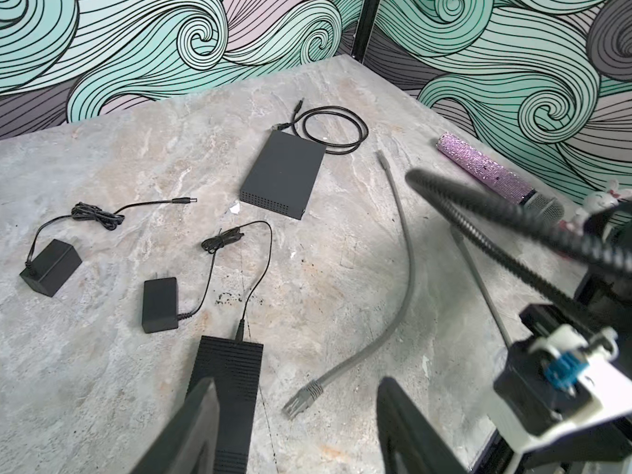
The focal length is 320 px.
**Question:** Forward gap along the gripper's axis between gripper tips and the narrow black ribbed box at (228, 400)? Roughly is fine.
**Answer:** Roughly 13 cm.

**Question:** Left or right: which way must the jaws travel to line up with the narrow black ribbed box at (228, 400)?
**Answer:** Left, judging by the image.

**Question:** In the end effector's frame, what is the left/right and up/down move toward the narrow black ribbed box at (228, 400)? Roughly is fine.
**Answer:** Shift 6 cm left and 19 cm down.

